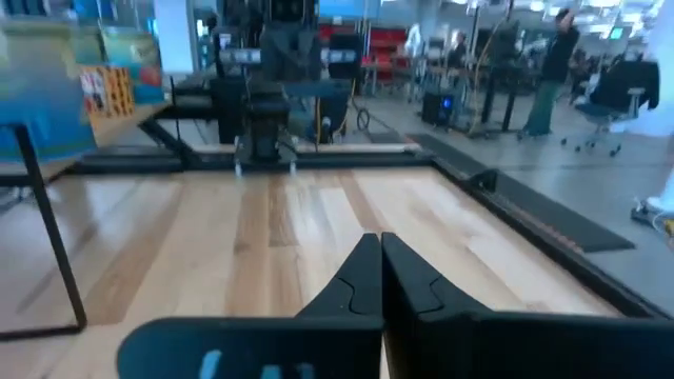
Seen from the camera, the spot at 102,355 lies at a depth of 27.7 cm.
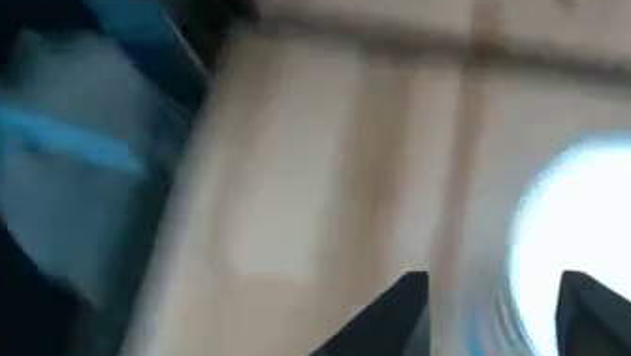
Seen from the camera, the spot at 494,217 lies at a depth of 23.5 cm.
